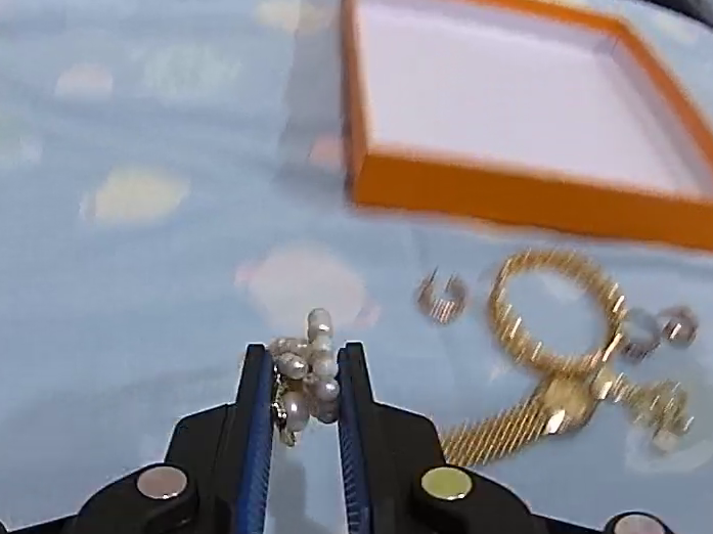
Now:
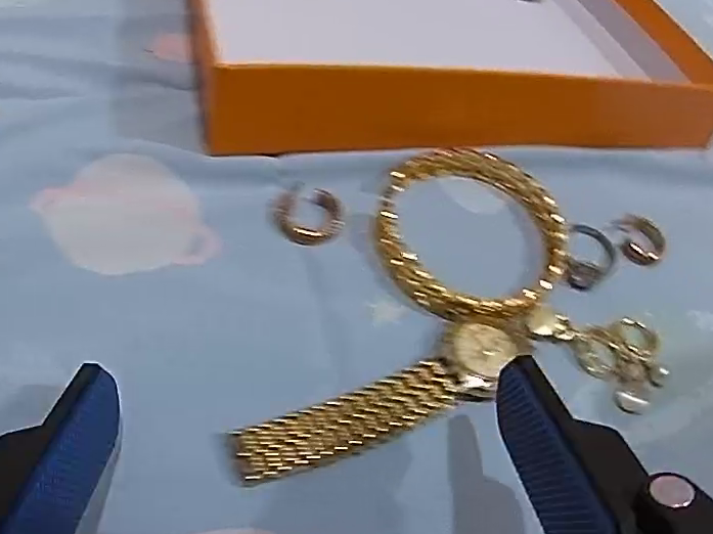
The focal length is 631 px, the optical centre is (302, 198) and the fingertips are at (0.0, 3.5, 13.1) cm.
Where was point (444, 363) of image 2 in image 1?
[534, 408]
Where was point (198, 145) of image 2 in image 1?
[356, 236]
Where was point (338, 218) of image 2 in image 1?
[464, 300]
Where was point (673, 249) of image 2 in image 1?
[704, 332]
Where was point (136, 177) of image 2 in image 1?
[314, 259]
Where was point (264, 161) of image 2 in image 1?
[408, 248]
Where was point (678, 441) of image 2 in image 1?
[695, 475]
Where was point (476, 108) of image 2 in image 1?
[566, 212]
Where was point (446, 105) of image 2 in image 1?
[544, 207]
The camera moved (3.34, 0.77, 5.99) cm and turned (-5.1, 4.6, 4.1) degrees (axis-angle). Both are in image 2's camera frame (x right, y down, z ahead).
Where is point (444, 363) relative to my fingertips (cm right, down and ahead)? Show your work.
Match in image 1: (534, 408)
Lens distortion: too large to triangulate
Depth by eye ~ 14.6 cm
Right of the camera ~ 3.4 cm
Down from the camera ~ 4.0 cm
Offset = (right, down, depth) - fingertips = (3.4, 4.0, 14.6) - (0.0, 3.5, 13.1) = (3.4, 0.5, 1.5) cm
Is that point where the fingertips would close? maybe
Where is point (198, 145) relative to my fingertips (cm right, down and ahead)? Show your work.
Match in image 1: (356, 236)
Lens distortion: small
Without the rotation = (356, 236) rotated by (5.1, -4.6, -4.1) degrees = (306, 178)
Shift in x = 306 - 198 = 108 px
Pixels from centre = 306 - 302 = 4 px
Depth = (focal length * move right - pixels from centre * move ahead) / shift = (631 * 3.34 - 4 * 5.99) / 108 = (2107.54 - 23.96) / 108 = 2083.58 / 108 = 19.3 cm
Right of the camera = (x - centre x) * depth / focal length = (198 - 302) * 19.3 / 631 = -3.2 cm
Down from the camera = (y - centre y) * depth / focal length = (145 - 198) * 19.3 / 631 = -1.6 cm
Offset = (right, down, depth) - fingertips = (-3.2, -1.6, 19.3) - (0.0, 3.5, 13.1) = (-3.2, -5.1, 6.2) cm
Is that point where the fingertips would close? no
